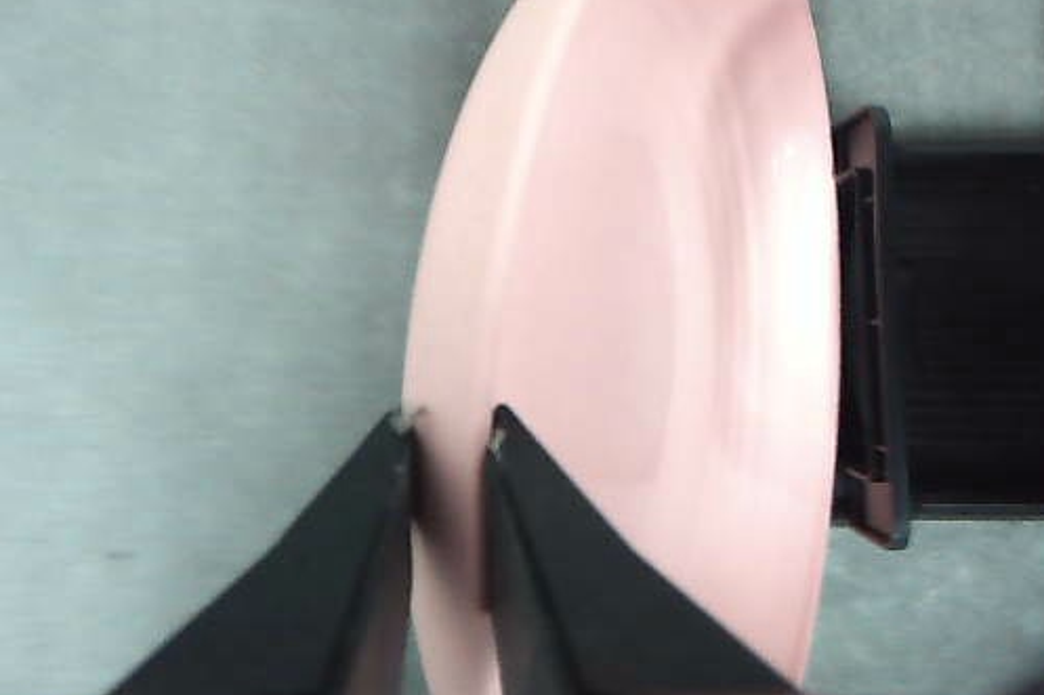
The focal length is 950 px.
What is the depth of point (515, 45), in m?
0.12
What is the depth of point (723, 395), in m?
0.23
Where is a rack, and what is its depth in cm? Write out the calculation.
Position in the image: (992, 324)
Opposite edges: (970, 139), (970, 519)
Apparent size = 519 - 139 = 380 px
True size ~ 11.2 cm
Depth = focal length * true size / apparent size = 950 * 11.2 / 380 = 28.0 cm
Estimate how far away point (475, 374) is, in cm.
10.2
